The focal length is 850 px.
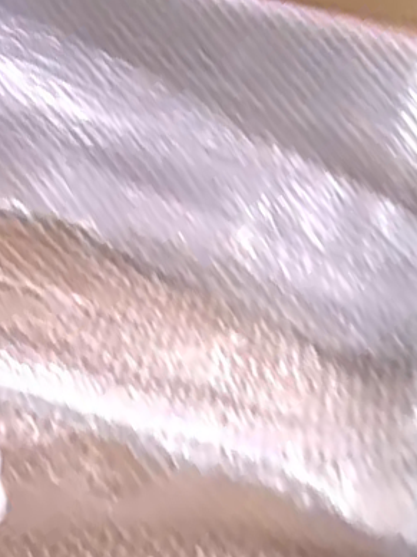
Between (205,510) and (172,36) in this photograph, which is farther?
(172,36)

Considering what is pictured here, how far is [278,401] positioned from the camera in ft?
2.08

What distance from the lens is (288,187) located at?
0.68 meters

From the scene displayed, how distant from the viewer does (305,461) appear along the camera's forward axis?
0.59 m

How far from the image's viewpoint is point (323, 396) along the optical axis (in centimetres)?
63.8

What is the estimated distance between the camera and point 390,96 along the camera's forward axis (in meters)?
0.71

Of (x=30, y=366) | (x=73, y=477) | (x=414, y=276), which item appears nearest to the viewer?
(x=73, y=477)

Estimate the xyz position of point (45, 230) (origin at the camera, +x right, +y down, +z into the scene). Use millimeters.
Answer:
(-127, -37, 652)

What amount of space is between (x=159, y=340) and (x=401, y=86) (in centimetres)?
29.4

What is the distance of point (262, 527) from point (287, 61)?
0.36 meters

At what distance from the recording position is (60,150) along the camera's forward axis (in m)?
0.67

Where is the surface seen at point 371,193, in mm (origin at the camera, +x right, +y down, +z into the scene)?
(129, -69, 694)

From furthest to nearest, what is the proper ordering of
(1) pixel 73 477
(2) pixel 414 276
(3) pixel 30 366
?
(2) pixel 414 276, (3) pixel 30 366, (1) pixel 73 477

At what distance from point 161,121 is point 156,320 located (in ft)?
0.56

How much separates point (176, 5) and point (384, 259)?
0.27 metres

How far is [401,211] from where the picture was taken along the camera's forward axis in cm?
69.4

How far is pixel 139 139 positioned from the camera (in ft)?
2.26

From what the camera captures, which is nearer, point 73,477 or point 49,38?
point 73,477

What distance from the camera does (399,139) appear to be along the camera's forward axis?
2.325 feet

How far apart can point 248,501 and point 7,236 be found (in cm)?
26.0

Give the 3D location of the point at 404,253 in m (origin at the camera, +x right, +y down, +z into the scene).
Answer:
(0.150, -0.021, 0.682)

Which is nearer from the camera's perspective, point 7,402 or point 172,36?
point 7,402

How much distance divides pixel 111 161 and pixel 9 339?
0.546 feet
